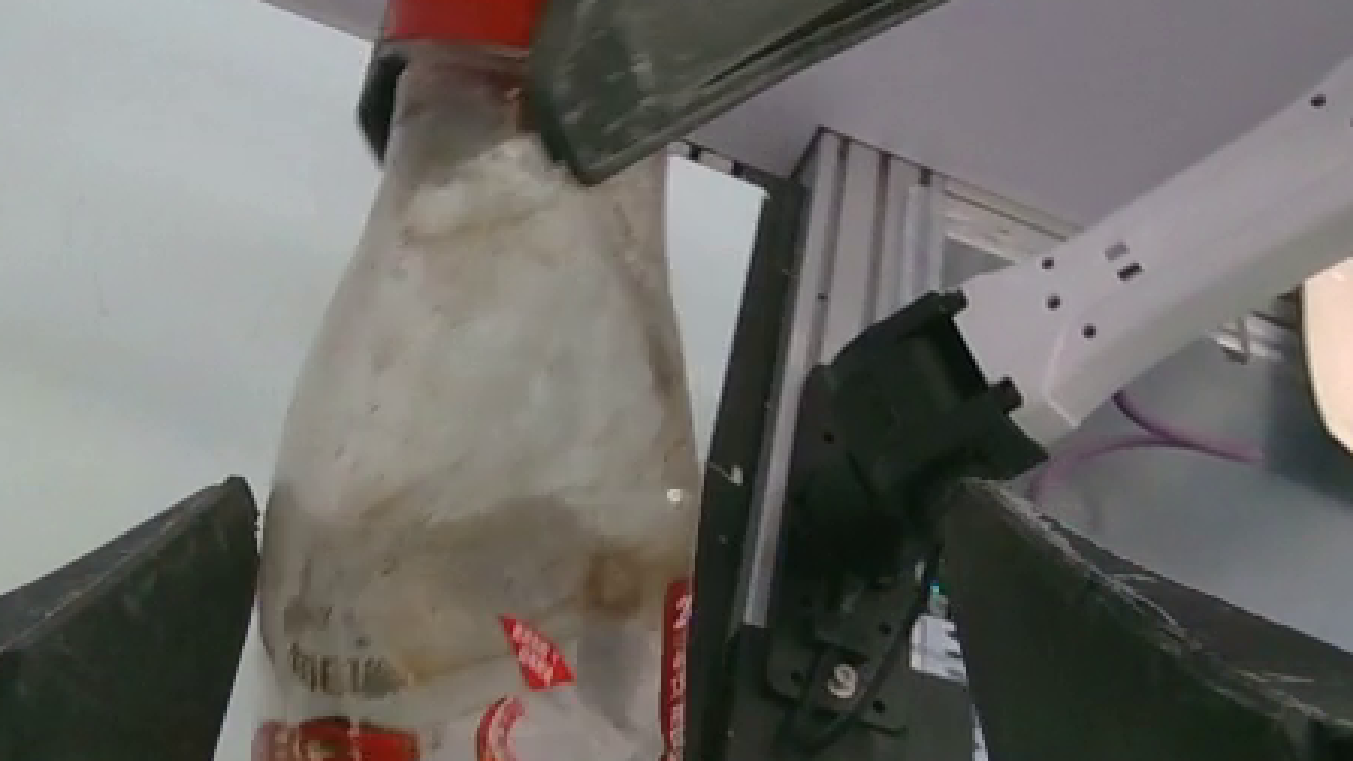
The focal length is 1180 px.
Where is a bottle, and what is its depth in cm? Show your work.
Pixel: (475, 563)
Opposite edges: (276, 483), (691, 512)
Size in pixels = √((691 − 276)² + (512 − 483)²) = 416 px
Actual size ≈ 4.9 cm
Distance = focal length × actual size ÷ size in pixels = 1180 × 4.9 ÷ 416 = 13.9 cm
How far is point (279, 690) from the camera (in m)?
0.132
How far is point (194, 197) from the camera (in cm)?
61.2
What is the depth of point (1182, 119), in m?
0.728
